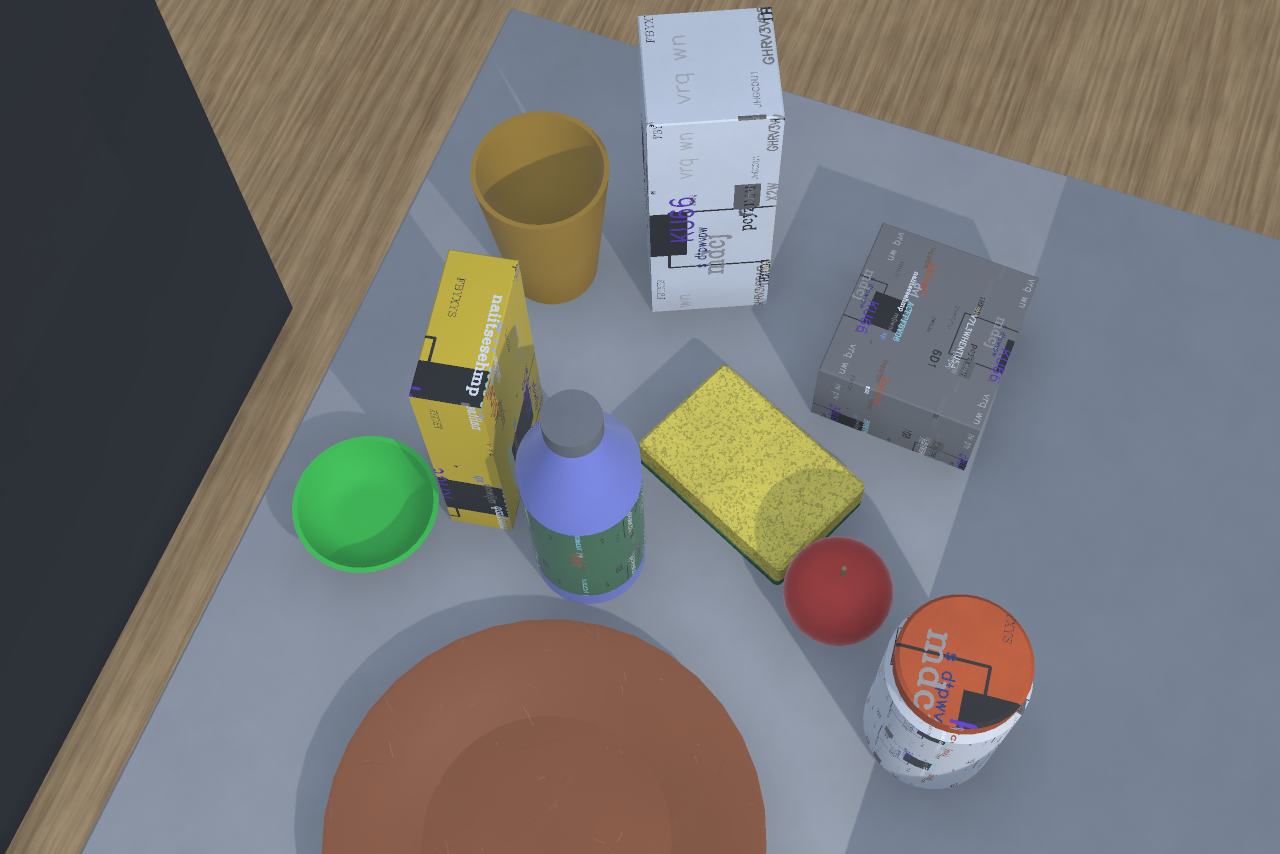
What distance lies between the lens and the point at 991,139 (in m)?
1.824

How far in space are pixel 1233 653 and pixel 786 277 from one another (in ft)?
1.108

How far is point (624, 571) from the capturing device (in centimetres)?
90.6

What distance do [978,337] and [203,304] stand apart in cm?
86.2

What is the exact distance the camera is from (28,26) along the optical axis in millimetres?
1148

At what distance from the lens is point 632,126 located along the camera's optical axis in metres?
1.065

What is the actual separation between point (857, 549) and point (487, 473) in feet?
0.664

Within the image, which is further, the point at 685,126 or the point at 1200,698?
the point at 1200,698

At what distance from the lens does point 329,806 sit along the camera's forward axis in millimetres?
869

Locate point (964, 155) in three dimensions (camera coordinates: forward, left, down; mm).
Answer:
(1051, -206, -172)

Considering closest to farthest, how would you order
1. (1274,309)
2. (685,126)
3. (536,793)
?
1. (685,126)
2. (536,793)
3. (1274,309)

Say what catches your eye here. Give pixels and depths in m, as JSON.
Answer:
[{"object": "bottle", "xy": [583, 499], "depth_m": 0.809}]

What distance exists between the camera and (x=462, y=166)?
3.464 feet

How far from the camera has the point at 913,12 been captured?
1896mm

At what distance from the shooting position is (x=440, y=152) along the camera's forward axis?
106.1cm

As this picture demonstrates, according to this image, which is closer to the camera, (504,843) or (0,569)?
(504,843)

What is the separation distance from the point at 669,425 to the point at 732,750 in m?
0.189

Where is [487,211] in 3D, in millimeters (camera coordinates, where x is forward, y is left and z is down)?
(917, 84, -119)
